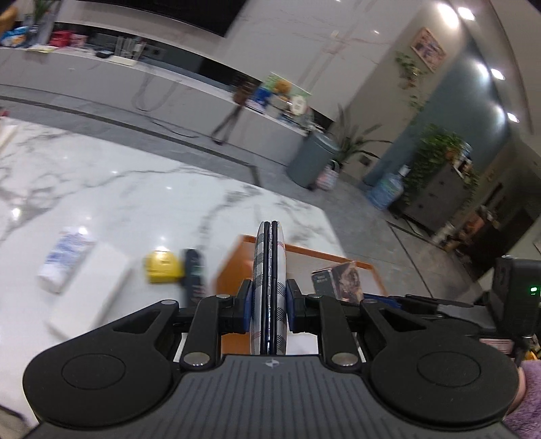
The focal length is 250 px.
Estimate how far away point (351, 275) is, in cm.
22.7
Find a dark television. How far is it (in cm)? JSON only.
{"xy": [215, 16], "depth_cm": 119.8}
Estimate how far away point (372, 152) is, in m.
2.36
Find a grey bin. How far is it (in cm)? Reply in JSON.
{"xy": [318, 148], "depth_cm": 172.3}
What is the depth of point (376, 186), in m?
2.57
